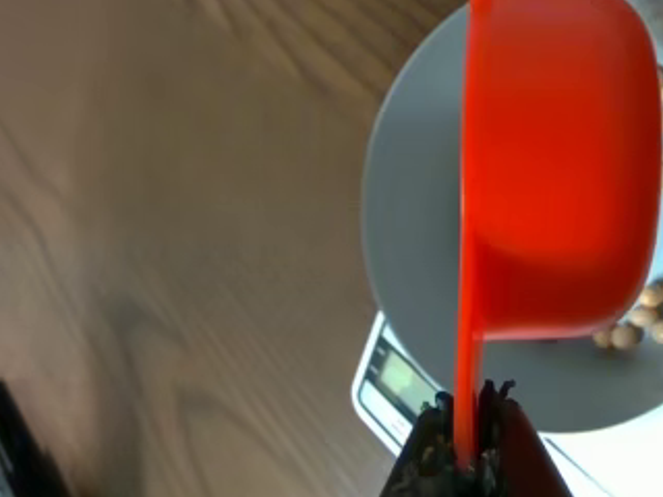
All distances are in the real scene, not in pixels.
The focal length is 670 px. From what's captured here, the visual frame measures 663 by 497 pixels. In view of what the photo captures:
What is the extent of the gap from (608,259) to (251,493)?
34.4 cm

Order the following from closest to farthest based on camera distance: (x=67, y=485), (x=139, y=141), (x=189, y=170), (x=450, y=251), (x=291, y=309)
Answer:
(x=450, y=251), (x=291, y=309), (x=189, y=170), (x=139, y=141), (x=67, y=485)

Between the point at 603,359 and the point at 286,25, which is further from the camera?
the point at 286,25

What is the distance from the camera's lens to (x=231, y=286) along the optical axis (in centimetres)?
40.7

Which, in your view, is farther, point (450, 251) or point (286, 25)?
point (286, 25)

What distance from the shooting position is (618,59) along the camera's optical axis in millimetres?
90

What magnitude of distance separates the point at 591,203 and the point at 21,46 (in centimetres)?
63.9

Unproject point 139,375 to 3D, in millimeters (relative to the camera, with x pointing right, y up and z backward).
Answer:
(-124, -85, -483)

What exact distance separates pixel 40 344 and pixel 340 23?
15.69 inches

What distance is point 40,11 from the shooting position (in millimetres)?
599

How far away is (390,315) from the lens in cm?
20.3

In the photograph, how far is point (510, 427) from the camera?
82mm

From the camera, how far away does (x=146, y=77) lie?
47.5 cm

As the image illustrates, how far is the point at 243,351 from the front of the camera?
15.69 inches

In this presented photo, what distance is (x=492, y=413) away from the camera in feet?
0.283

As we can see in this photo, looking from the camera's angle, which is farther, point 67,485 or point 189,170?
point 67,485

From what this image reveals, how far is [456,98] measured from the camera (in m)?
0.206

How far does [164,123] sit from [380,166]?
0.282 m

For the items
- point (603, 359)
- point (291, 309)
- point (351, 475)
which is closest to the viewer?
point (603, 359)

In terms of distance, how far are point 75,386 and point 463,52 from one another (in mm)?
454

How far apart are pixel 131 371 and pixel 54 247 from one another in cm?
14.5

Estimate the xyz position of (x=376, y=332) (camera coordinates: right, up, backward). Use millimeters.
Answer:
(21, -36, -297)

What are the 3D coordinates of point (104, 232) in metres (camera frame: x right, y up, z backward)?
(-0.158, 0.012, -0.516)
